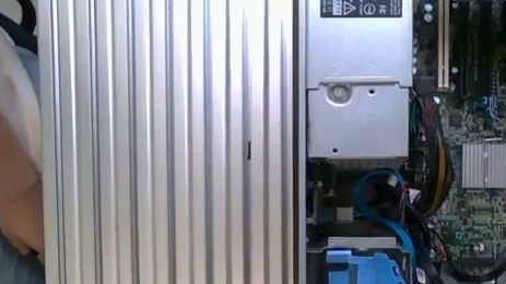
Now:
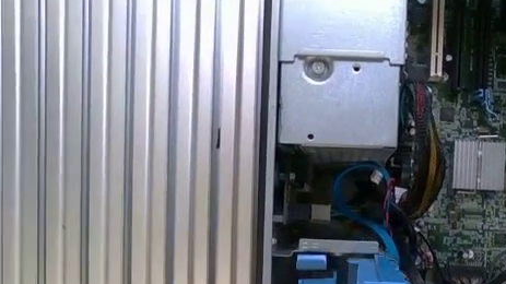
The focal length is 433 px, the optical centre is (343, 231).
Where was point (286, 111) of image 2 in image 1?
[314, 130]
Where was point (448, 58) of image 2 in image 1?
[454, 70]
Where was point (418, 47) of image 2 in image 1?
[426, 61]
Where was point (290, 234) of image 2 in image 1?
[317, 233]
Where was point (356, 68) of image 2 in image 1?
[371, 91]
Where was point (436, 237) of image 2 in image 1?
[449, 232]
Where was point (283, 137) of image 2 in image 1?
[312, 151]
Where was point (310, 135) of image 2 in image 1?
[335, 150]
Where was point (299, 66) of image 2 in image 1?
[323, 91]
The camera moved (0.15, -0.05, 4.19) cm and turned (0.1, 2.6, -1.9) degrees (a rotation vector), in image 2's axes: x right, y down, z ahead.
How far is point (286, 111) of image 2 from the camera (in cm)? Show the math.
In image 1: (314, 130)
Lens distortion: small
Corrected for the turn = (314, 130) rotated by (-0.1, -2.6, 1.9) degrees = (298, 129)
Parallax in y = 129 - 111 = 18 px
Pixels from centre = 129 - 231 = -102 px
Depth = (focal length * move down - pixels from centre * move ahead) / parallax = (433 * (-0.05) - (-102) * 4.19) / 18 = (-21.65 - (-427.38)) / 18 = 405.73 / 18 = 22.5 cm
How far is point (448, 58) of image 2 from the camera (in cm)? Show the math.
In image 1: (454, 70)
Lens distortion: small
Corrected for the turn = (454, 70) rotated by (-0.1, -2.6, 1.9) degrees = (438, 76)
Parallax in y = 76 - 58 = 18 px
Pixels from centre = 76 - 231 = -155 px
Depth = (focal length * move down - pixels from centre * move ahead) / parallax = (433 * (-0.05) - (-155) * 4.19) / 18 = (-21.65 - (-649.45)) / 18 = 627.8 / 18 = 34.9 cm
